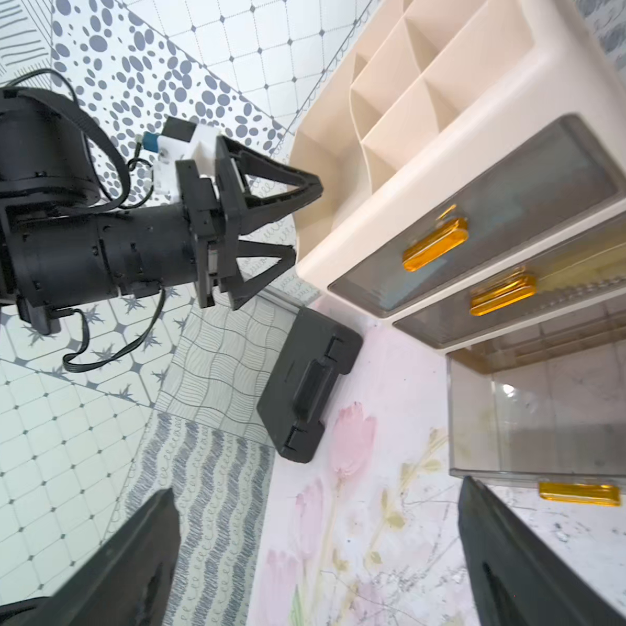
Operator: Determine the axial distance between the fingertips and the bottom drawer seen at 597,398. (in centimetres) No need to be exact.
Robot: approx. 18 cm
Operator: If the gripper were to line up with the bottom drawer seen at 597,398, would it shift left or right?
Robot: right
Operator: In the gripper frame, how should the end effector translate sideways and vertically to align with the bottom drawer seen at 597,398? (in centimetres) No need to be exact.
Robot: 24 cm to the right / 11 cm down
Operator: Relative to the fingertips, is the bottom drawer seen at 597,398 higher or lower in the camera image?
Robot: higher
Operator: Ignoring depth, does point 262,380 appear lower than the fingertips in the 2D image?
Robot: no
